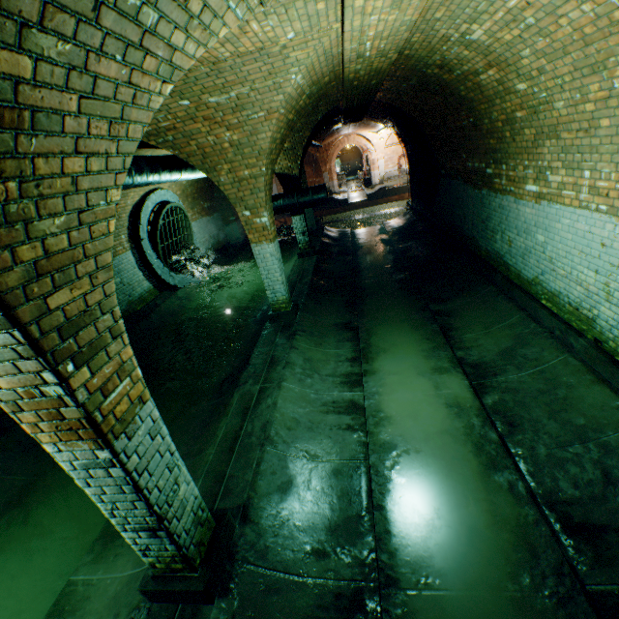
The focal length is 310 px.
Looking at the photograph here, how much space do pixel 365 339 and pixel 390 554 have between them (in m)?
3.99

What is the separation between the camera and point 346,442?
4.20 m

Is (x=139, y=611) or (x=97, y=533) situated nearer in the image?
(x=139, y=611)

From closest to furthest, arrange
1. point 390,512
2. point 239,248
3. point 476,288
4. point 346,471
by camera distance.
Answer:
point 390,512 → point 346,471 → point 476,288 → point 239,248

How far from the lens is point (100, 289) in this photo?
1919 mm

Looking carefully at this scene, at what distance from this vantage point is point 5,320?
1.42 m

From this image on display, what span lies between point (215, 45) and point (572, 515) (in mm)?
5791

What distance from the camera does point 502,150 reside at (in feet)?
18.2

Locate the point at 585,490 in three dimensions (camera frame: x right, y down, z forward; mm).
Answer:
(2745, 1802, 3076)

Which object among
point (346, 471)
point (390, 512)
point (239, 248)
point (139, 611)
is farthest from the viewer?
point (239, 248)

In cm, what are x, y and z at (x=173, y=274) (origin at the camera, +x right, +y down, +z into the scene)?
(-477, -124, 1086)

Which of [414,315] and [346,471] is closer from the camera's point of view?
[346,471]

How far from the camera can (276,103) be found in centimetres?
449

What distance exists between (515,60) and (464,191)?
4.33 meters

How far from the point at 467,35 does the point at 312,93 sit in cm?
254

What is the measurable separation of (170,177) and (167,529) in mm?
7348

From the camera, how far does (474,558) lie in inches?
114

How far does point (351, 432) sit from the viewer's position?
434 cm

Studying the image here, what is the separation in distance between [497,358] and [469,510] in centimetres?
257

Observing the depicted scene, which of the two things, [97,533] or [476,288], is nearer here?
[97,533]

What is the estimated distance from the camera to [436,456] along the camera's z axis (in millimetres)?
3896

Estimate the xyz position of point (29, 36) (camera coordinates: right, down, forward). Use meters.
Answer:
(-1.00, -0.97, 1.10)

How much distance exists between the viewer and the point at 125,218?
9172mm
